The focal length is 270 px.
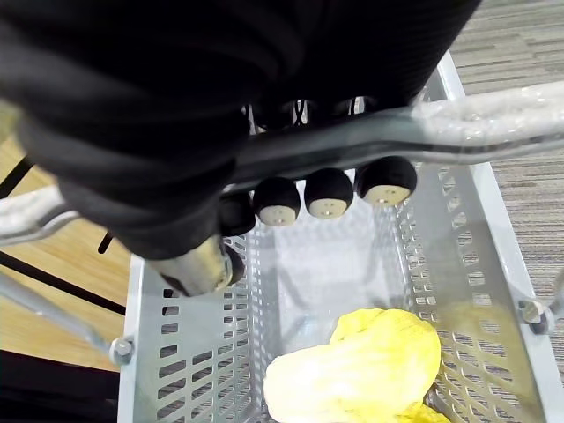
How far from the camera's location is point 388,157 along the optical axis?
83 millimetres

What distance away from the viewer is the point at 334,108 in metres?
0.078

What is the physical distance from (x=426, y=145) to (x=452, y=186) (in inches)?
4.44

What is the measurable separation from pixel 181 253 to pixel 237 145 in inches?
1.39

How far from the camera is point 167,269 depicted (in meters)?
0.081

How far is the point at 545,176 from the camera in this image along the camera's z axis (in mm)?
542

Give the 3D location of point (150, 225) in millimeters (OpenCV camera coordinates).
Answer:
(-29, 1, 63)

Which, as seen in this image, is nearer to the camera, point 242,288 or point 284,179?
point 284,179

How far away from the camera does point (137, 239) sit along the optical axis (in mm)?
67

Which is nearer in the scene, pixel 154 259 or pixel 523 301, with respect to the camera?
pixel 154 259

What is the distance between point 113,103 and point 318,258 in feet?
1.099

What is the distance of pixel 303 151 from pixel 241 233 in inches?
1.47

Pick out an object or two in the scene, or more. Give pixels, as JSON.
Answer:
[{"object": "yellow vegetable", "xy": [360, 369]}]

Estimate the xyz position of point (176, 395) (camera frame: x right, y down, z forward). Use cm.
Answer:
(-7.4, 13.0, 20.0)

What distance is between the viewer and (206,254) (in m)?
0.083

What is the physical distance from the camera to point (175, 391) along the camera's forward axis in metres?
0.199

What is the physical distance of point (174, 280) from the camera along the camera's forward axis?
88mm

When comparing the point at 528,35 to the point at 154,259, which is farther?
the point at 528,35
